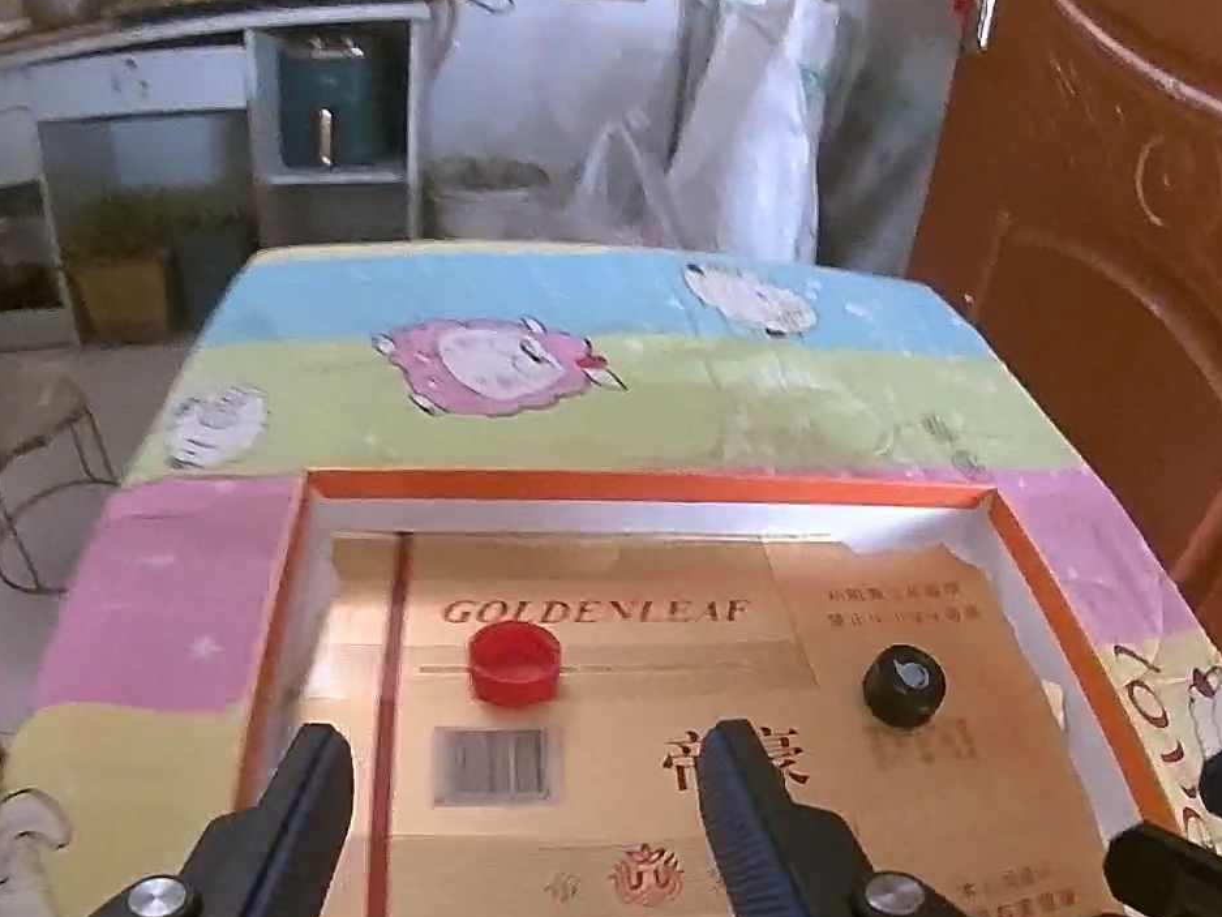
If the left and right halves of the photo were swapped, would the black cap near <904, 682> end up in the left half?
yes
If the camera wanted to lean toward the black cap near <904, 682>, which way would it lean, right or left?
right
